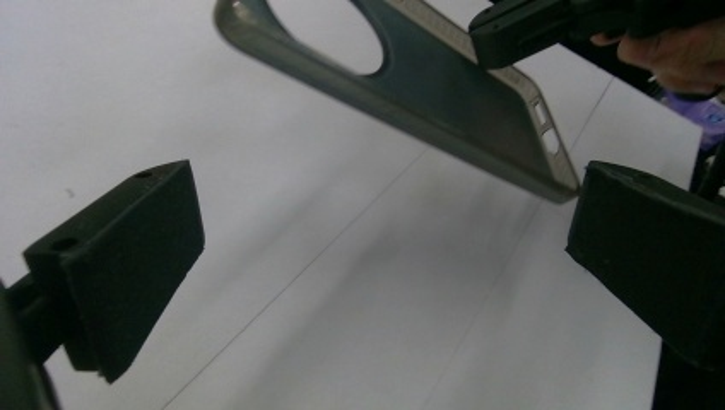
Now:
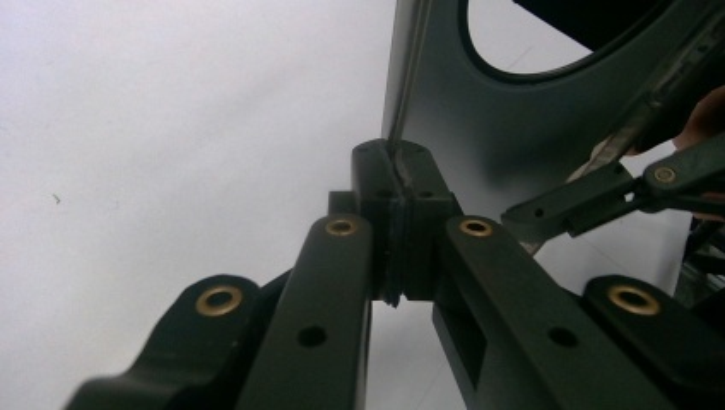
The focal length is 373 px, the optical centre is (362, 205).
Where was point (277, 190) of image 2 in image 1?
[287, 186]
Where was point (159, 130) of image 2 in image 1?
[170, 128]
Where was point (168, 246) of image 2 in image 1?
hidden
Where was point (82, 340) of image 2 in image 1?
hidden
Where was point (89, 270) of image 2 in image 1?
hidden
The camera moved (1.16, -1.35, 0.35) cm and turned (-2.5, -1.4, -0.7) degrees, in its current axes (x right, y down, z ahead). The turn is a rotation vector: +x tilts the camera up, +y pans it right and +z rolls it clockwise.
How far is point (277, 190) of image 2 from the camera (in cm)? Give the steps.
Match in image 1: (287, 186)
Lens distortion: small
Corrected for the turn = (287, 186) rotated by (2.5, 1.4, 0.7) degrees = (297, 169)
Parallax in y = 169 − 190 = -21 px
Pixels from centre = 169 − 205 = -36 px
Depth = (focal length × move down − pixels from centre × move ahead) / parallax = (373 × (-1.35) − (-36) × 0.35) / (-21) = (-503.55 − (-12.6)) / (-21) = -490.95 / (-21) = 23.4 cm
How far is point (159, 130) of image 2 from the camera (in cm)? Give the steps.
Match in image 1: (170, 128)
Lens distortion: small
Corrected for the turn = (170, 128) rotated by (2.5, 1.4, 0.7) degrees = (181, 110)
Parallax in x = 181 − 159 = 22 px
Pixels from centre = 181 − 362 = -181 px
Depth = (focal length × move right − pixels from centre × move ahead) / parallax = (373 × 1.16 − (-181) × 0.35) / 22 = (432.68 − (-63.35)) / 22 = 496.03 / 22 = 22.5 cm
